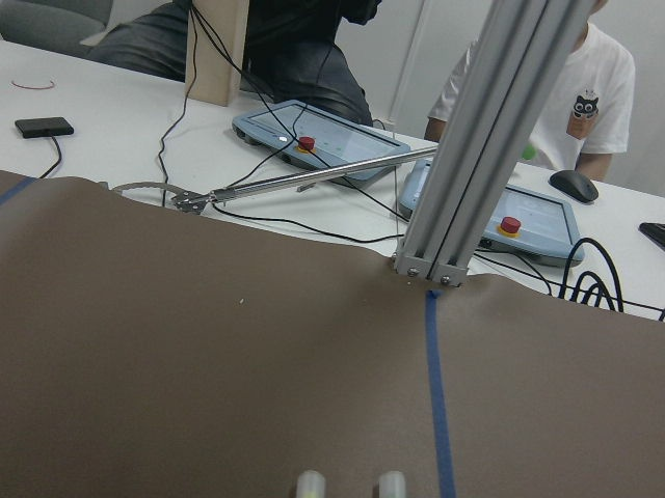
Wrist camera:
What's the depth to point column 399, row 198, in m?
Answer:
0.846
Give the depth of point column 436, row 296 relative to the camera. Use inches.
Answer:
17.6
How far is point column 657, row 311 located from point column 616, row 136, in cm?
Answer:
79.8
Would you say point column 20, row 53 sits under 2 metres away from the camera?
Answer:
yes
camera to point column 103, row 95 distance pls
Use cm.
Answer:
93.6
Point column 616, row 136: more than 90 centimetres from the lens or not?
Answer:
yes
